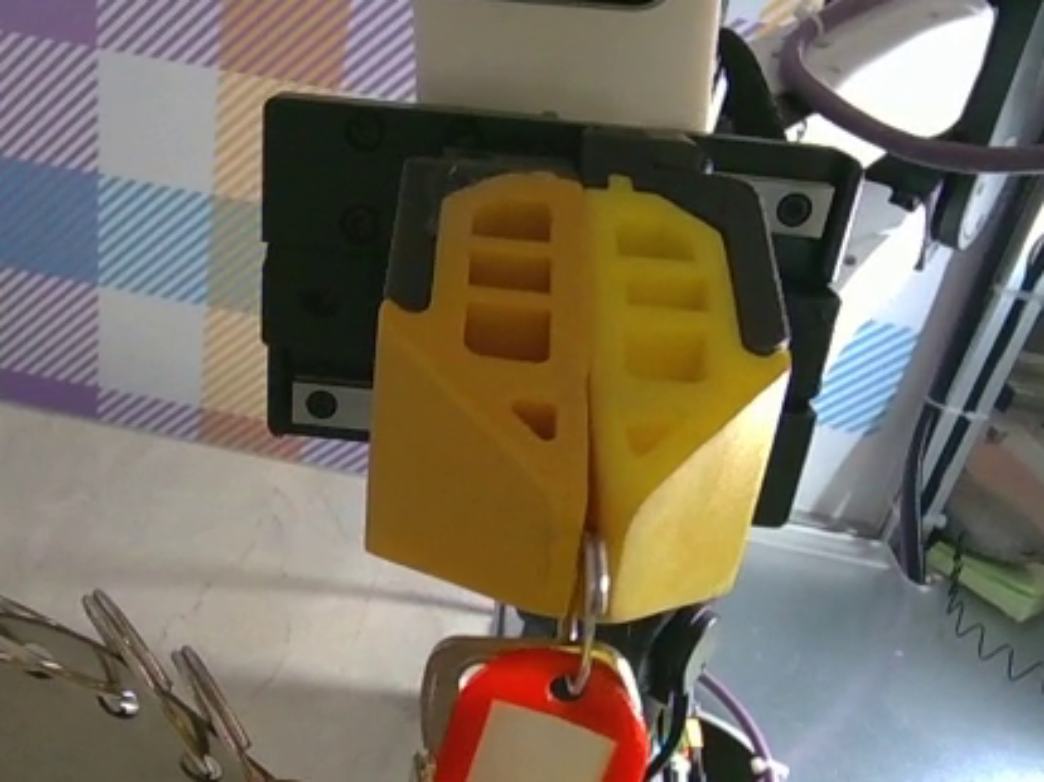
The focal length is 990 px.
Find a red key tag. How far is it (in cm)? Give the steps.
Position in the image: (538, 755)
Edges: (455, 707), (643, 767)
Apparent span = sqrt((643 - 455)^2 + (767 - 707)^2) = 197 px
Physical span: about 2.2 cm
Distance = focal length * physical span / apparent span = 990 * 2.2 / 197 = 11.1 cm
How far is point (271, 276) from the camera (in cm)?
16.9
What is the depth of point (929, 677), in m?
0.623
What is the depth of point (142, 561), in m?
0.610
